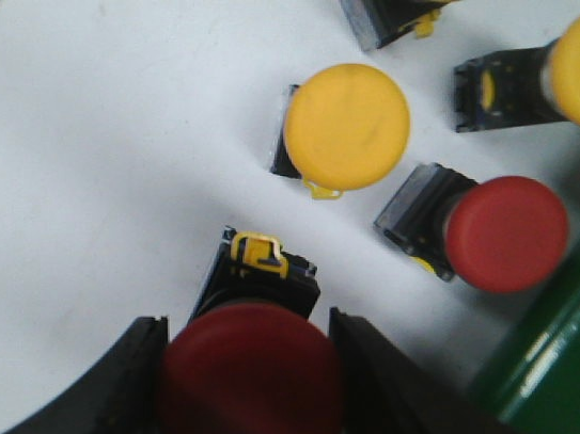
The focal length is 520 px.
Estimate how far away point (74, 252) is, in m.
0.233
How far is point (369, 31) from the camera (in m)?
0.209
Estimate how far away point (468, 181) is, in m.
0.198
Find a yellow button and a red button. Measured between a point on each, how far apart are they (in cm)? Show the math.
Yellow button: pixel (346, 128), depth ≈ 15.7 cm
Red button: pixel (507, 228), depth ≈ 16.3 cm
Difference in the image plane ≈ 5.9 cm
Depth difference = 16.3 − 15.7 = 0.6 cm
Straight-line distance = √(difference in the image plane² + depth difference²) = √(5.9² + 0.6²) = 5.9 cm
